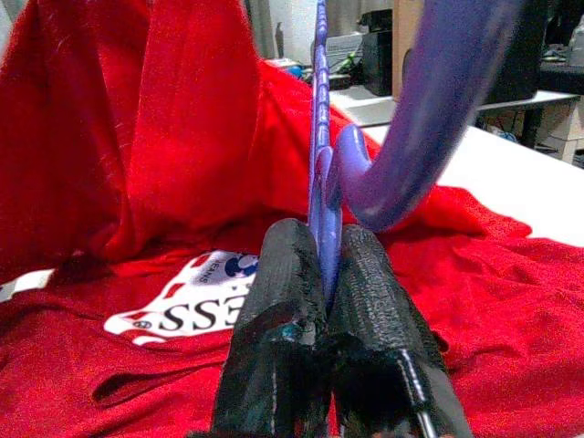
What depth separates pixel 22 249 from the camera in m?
0.276

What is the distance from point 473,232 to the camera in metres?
0.281

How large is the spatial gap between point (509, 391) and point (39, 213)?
1.036 feet

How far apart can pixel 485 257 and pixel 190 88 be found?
0.224 m

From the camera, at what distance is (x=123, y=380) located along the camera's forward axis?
0.208 meters

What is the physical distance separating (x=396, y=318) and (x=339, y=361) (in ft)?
0.038

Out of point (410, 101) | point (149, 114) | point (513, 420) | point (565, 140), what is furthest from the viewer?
point (565, 140)

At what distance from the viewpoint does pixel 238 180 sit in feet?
0.839

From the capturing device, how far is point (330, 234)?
0.080 meters

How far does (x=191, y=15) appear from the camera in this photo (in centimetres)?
19.8

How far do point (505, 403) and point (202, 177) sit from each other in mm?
205

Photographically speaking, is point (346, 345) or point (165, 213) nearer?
point (346, 345)

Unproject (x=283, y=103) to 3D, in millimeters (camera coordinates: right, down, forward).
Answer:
(-4, -73, 235)

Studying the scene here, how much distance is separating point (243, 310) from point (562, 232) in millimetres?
370

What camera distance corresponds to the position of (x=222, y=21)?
0.200 meters

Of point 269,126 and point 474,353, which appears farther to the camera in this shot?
point 269,126

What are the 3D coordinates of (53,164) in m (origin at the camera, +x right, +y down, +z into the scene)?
(-0.171, -0.038, 0.266)

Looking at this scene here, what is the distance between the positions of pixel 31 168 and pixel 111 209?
59 millimetres

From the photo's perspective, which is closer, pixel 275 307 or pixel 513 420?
pixel 275 307

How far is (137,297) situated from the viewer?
0.908 feet

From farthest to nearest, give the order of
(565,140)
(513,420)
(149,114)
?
1. (565,140)
2. (149,114)
3. (513,420)

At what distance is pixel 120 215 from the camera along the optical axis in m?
0.289

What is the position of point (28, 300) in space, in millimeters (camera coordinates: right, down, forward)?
(-194, 62, 274)
